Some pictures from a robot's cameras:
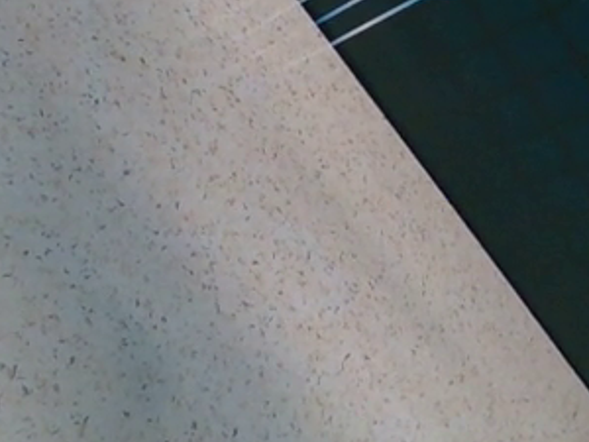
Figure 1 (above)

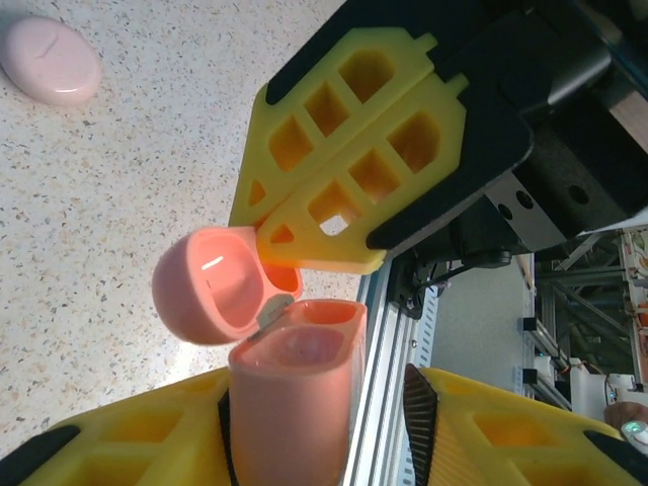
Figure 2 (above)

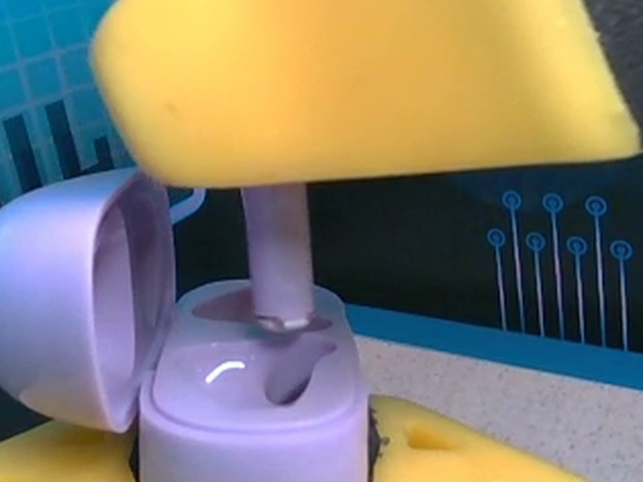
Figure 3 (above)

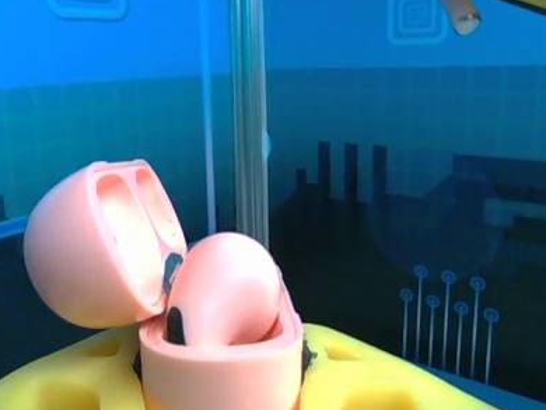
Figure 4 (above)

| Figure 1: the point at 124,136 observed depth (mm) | 370 |
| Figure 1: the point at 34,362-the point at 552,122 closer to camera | point at 34,362 |
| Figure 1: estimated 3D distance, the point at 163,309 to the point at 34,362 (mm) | 76 |
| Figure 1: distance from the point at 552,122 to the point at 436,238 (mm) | 108 |
